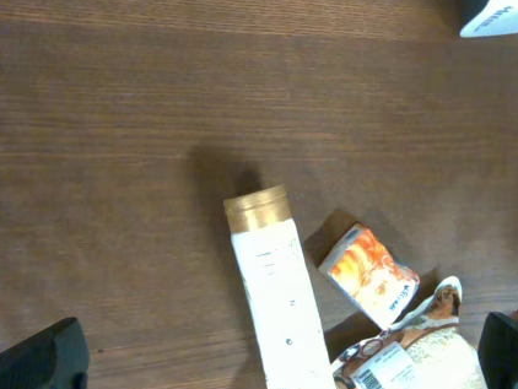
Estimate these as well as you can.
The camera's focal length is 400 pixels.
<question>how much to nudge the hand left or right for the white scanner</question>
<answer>The TCP must translate sideways to align with the white scanner, by 0.182 m to the right.</answer>
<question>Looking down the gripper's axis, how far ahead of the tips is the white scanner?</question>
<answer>The approach depth from the fingertips to the white scanner is about 0.283 m.</answer>
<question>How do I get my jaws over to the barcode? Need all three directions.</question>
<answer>In the end effector's own frame, reaching the barcode takes a move of 0.066 m to the right, 0.202 m down and 0.152 m forward.</answer>
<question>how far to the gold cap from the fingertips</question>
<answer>The gap between the jaw tips and the gold cap is about 0.189 m.</answer>
